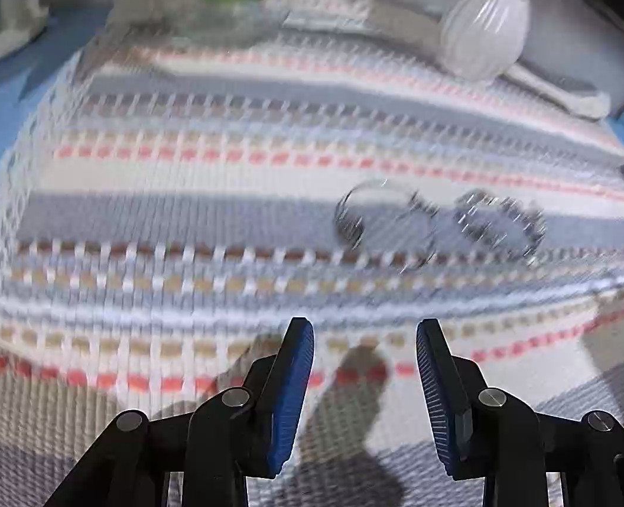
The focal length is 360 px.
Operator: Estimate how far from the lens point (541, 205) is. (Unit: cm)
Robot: 22.8
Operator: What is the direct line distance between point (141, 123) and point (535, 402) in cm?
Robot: 25.6
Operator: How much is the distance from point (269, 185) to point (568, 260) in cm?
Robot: 19.5
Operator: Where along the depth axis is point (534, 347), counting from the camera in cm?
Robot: 15.4
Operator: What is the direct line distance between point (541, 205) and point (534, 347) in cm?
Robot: 12.5
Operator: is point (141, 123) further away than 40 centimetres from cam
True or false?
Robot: false
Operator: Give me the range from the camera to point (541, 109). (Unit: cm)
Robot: 35.5
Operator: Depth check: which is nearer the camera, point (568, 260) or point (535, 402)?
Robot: point (535, 402)
